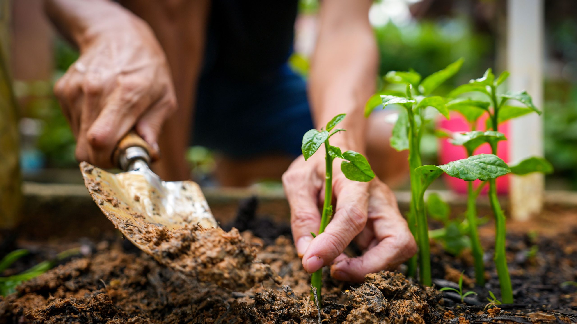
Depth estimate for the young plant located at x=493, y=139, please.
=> 0.284 m
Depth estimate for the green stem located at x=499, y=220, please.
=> 0.293 m
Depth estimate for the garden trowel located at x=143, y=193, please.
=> 0.333 m
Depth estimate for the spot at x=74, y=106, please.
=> 0.373 m
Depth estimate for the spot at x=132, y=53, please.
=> 0.385 m
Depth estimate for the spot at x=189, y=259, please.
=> 0.241 m
